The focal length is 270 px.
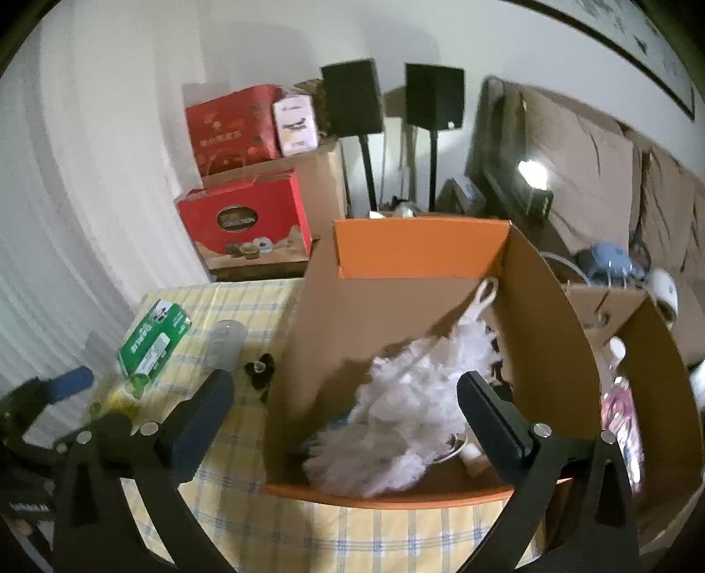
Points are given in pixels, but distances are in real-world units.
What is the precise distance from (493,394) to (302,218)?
0.66 m

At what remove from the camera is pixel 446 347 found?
0.696 ft

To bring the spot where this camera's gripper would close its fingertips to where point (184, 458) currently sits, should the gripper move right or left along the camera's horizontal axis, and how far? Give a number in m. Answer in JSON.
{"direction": "left", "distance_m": 0.050}

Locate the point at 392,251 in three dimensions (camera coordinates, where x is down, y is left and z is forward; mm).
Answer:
(-53, -60, 343)

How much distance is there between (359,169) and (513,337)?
85.7 cm

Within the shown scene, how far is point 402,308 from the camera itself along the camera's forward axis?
33.2 centimetres

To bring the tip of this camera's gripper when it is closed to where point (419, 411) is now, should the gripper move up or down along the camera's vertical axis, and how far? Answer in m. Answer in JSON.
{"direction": "down", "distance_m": 0.039}

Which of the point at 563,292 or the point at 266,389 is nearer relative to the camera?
the point at 563,292

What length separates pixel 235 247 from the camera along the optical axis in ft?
2.26

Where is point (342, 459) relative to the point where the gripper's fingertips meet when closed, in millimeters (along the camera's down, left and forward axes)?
(64, 3, 13)

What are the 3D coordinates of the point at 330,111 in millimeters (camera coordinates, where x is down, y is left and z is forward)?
(-482, 40, 607)

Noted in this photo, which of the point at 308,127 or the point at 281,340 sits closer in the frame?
the point at 281,340

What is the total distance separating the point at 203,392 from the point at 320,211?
68.4 cm

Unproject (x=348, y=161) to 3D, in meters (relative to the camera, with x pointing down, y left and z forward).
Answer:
(-0.482, -0.009, 0.918)

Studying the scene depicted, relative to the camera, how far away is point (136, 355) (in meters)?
0.27

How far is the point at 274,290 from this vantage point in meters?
0.39

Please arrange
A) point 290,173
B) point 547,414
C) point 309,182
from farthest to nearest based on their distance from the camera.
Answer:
point 309,182, point 290,173, point 547,414

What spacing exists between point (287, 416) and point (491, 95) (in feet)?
3.59

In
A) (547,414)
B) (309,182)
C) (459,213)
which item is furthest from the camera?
(459,213)

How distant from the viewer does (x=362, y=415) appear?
168 mm

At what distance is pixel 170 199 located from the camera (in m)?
0.48

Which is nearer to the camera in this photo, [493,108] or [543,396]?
[543,396]

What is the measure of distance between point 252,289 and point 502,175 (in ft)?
2.65

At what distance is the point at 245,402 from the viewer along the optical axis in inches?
10.39

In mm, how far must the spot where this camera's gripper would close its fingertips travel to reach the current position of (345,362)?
163

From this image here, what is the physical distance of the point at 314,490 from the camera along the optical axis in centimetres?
13.0

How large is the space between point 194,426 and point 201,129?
28.29 inches
